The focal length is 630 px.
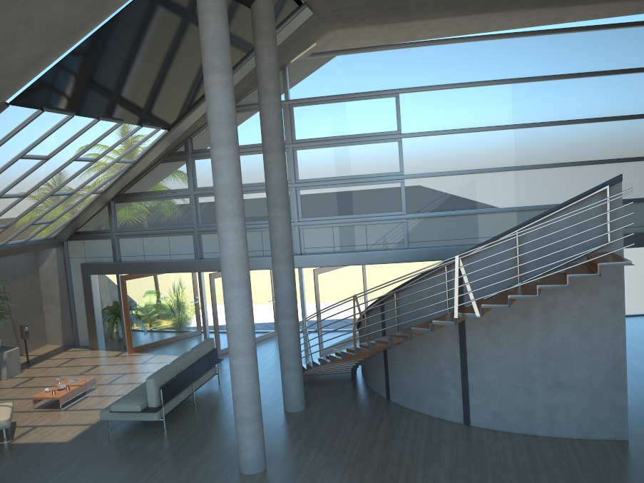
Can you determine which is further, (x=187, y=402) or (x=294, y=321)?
(x=187, y=402)

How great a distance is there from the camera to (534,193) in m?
13.9

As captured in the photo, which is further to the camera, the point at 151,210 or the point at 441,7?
the point at 151,210

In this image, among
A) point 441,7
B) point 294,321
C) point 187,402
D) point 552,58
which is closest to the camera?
point 294,321

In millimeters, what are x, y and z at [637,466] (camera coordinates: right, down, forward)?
(3962, 2818, 7942)

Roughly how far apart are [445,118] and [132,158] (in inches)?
271

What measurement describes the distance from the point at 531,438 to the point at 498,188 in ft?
20.9

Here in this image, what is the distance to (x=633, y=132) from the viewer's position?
1368 centimetres

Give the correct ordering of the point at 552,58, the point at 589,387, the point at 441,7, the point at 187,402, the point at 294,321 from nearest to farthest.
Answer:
1. the point at 589,387
2. the point at 294,321
3. the point at 187,402
4. the point at 441,7
5. the point at 552,58

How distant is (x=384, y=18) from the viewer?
13154mm

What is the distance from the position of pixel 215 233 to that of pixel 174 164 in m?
1.95

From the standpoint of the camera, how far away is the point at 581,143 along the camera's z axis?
1373cm

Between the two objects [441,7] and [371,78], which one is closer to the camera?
[441,7]

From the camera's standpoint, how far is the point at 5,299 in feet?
48.1

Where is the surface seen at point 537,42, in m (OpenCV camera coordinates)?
(4.59, -4.24, 13.62)

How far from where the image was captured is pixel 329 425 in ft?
32.9

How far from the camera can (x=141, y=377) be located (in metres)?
13.5

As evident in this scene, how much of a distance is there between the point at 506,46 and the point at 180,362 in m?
9.37

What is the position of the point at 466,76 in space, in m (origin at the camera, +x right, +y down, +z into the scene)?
(3.11, -3.55, 13.74)

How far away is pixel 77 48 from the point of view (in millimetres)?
8390

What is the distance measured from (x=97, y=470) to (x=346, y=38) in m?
10.5

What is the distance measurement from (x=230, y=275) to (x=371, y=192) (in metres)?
6.54

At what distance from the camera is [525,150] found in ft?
45.2
